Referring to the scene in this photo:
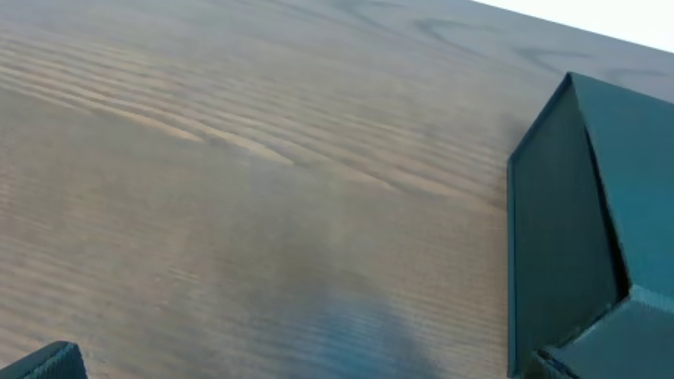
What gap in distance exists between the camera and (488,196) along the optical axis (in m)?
0.34

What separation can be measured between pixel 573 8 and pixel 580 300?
483 mm

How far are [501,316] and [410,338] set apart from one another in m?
0.06

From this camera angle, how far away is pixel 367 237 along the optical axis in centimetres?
29.1

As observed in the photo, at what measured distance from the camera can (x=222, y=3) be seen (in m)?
0.44

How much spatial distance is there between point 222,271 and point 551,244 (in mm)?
174

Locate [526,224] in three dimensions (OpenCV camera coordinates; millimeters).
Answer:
(114, 21, 297)

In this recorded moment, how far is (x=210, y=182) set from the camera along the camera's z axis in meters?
0.29

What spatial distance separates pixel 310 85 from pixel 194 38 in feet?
0.35

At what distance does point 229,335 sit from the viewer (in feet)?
0.74

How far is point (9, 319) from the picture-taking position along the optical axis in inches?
8.09

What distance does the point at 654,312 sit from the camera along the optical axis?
0.610 feet

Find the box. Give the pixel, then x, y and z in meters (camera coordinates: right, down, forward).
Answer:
(649,246), at (0.128, 0.023, 0.204)

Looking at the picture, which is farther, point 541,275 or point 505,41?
point 505,41

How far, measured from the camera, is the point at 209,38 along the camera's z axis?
0.40 metres

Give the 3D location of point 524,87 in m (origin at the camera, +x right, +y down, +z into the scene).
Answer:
(0.174, -0.095, 0.460)

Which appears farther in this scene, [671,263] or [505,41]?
[505,41]

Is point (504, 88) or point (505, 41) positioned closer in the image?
point (504, 88)
